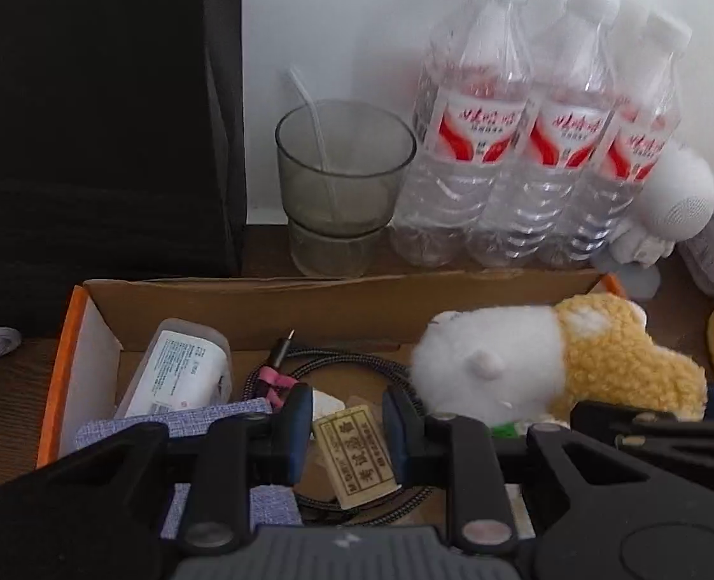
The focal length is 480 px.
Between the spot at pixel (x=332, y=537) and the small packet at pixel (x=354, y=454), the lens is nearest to the spot at pixel (x=332, y=537).
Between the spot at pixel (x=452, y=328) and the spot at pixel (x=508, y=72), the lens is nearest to the spot at pixel (x=452, y=328).
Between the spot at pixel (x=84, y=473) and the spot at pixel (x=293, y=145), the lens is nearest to the spot at pixel (x=84, y=473).
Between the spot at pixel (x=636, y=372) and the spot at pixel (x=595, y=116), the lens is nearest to the spot at pixel (x=636, y=372).
